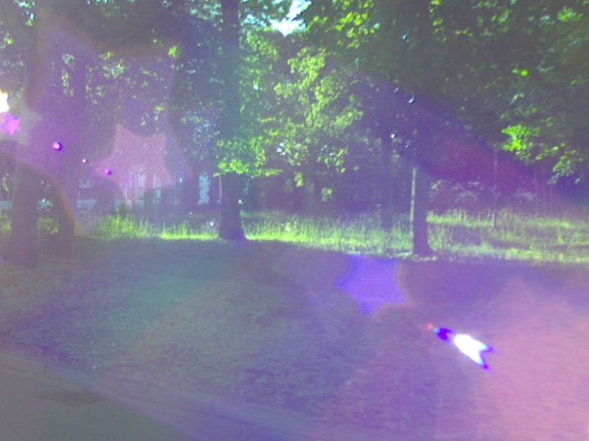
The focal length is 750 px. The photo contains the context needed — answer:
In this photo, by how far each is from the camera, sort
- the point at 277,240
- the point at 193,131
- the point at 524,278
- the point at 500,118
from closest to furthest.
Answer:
the point at 524,278, the point at 500,118, the point at 193,131, the point at 277,240

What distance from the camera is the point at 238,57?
1853 cm

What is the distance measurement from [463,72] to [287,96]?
1045 inches

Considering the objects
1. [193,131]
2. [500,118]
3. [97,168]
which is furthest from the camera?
[97,168]

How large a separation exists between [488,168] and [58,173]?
78.1 ft

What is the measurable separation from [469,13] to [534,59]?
2151 mm

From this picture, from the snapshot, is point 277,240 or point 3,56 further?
point 277,240

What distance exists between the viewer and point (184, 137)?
54.4ft

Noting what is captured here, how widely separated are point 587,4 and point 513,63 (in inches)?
40.8

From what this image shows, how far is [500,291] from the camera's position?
38.2ft

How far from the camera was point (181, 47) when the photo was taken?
49.2 ft

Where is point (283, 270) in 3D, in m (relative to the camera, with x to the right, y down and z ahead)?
(-0.27, 0.95, 15.12)

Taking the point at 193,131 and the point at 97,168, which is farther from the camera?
the point at 97,168

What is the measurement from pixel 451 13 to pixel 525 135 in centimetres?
683

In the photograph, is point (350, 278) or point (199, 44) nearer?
point (350, 278)

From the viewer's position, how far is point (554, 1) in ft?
30.7

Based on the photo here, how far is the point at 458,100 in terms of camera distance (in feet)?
29.8

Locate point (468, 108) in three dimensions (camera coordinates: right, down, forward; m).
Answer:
(2.10, -1.37, 9.86)

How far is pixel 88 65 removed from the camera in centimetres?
926

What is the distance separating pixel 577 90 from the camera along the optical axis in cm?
1237

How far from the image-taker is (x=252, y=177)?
20.0 meters

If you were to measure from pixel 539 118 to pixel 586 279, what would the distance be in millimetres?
3526

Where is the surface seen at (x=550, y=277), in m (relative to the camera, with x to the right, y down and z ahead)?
(3.80, 0.83, 12.48)
